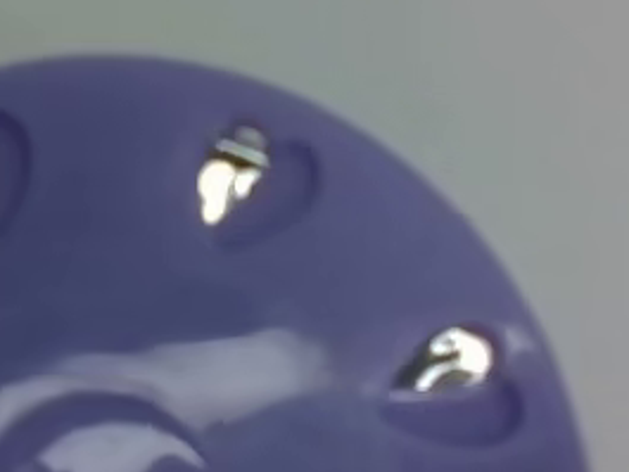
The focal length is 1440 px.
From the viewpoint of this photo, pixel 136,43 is 17.4 centimeters away.
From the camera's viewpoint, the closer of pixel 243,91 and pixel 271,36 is pixel 243,91.
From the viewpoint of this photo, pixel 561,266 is 16.9 centimeters away.
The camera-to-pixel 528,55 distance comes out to 17.5 centimeters.
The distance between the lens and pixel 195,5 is 17.5 centimeters.
